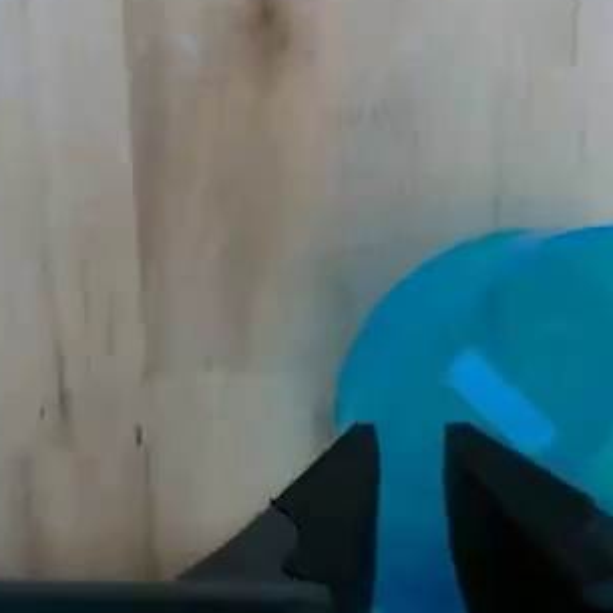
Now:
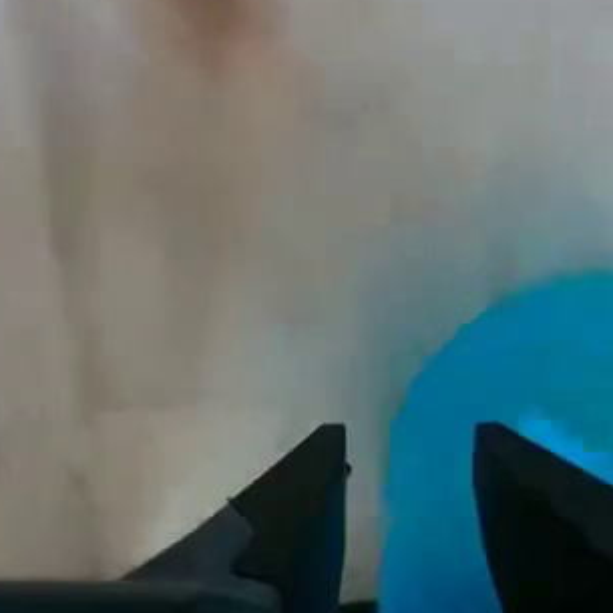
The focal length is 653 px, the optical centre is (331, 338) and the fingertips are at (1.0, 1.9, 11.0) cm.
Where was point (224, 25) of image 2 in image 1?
[275, 51]
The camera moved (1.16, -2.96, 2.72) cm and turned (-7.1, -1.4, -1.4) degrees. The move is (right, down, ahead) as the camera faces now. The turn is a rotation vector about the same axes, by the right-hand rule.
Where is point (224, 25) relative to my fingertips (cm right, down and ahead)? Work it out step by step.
In image 1: (275, 51)
Lens distortion: small
With the camera's turn undone = (275, 51) rotated by (7.1, 1.4, 1.4) degrees = (296, -52)
Disparity in y = -52 − 25 = -77 px
Pixels from centre = -52 − 338 = -390 px
Depth = (focal length × move down − pixels from centre × move ahead) / disparity = (653 × (-2.96) − (-390) × 2.72) / (-77) = (-1932.88 − (-1060.8)) / (-77) = -872.08 / (-77) = 11.3 cm
Right of the camera = (x − centre x) × depth / focal length = (224 − 331) × 11.3 / 653 = -1.9 cm
Down from the camera = (y − centre y) × depth / focal length = (25 − 338) × 11.3 / 653 = -5.4 cm
From the fingertips = (right, down, depth) − fingertips = (-1.9, -5.4, 11.3) − (1.0, 1.9, 11.0) = (-2.9, -7.3, 0.3) cm
Between the fingers? no
